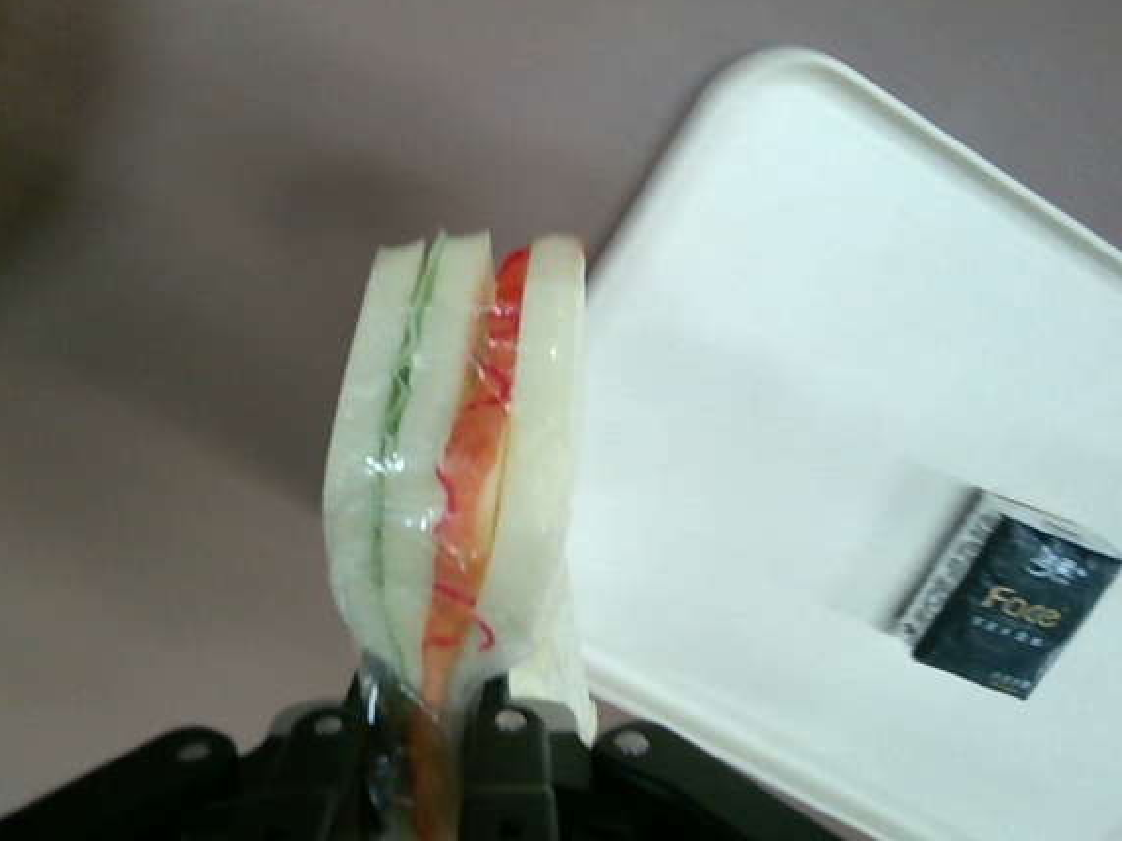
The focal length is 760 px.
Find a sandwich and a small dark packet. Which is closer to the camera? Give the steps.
Sandwich: pixel (460, 468), depth ≈ 12.4 cm
Small dark packet: pixel (1014, 594), depth ≈ 29.9 cm
Depths: 12.4 < 29.9
Answer: sandwich
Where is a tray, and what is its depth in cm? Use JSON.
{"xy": [763, 350], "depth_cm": 29.6}
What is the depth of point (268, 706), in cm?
36.5
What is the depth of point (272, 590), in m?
0.345
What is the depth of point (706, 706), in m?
0.348
